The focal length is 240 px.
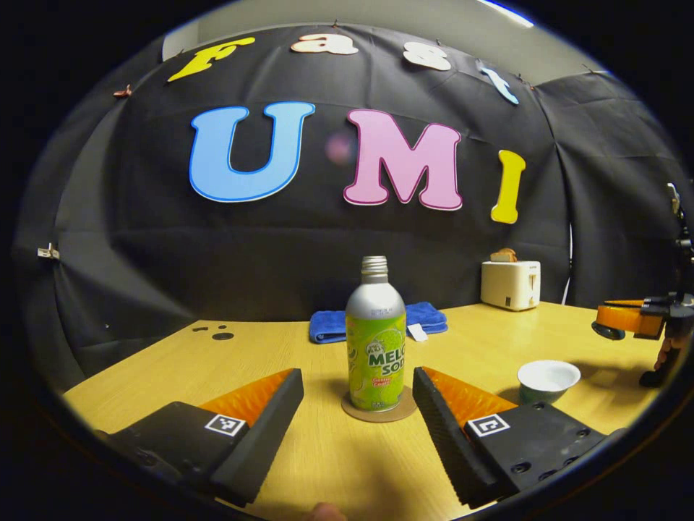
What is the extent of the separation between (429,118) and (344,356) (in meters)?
0.74

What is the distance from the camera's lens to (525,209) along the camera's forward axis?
63.2 centimetres

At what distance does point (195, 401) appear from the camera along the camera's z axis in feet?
0.65

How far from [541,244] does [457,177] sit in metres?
0.43

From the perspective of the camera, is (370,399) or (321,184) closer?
(370,399)

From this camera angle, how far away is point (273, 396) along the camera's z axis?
0.10 meters

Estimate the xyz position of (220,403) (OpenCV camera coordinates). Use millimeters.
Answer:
(-67, 82, 83)

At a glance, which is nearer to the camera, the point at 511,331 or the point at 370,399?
the point at 370,399

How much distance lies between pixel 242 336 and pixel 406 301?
1.480 ft

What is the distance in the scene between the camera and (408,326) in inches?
18.76

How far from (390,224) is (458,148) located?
365 mm

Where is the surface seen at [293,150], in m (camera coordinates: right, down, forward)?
(-0.130, -0.298, 0.485)

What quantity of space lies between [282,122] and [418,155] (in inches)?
14.62

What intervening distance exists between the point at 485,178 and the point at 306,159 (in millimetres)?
557

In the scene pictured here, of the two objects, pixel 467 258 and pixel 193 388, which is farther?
pixel 467 258

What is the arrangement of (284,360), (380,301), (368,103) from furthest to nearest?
(368,103) > (284,360) > (380,301)

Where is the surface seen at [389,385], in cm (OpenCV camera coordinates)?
(4.2, 14.5, 20.2)

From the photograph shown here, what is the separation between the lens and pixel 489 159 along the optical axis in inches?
23.66

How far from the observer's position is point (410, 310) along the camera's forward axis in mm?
583

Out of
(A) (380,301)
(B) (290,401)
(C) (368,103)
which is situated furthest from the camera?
(C) (368,103)

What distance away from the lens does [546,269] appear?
23.61 inches

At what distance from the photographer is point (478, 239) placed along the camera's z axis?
25.59 inches

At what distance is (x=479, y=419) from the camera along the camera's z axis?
0.06 meters
